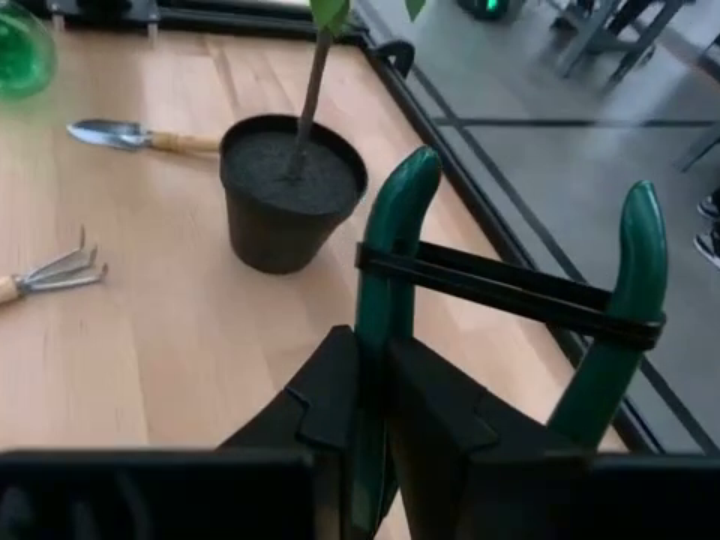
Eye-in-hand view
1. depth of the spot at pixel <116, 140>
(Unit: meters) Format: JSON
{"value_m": 0.456}
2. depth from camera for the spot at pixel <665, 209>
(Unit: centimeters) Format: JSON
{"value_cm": 250.8}
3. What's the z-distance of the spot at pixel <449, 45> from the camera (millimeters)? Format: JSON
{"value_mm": 2925}
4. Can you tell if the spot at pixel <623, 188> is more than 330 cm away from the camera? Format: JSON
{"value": false}
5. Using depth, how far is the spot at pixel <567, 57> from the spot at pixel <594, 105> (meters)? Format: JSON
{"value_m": 0.414}
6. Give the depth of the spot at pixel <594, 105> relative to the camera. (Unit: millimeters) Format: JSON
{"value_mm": 3039}
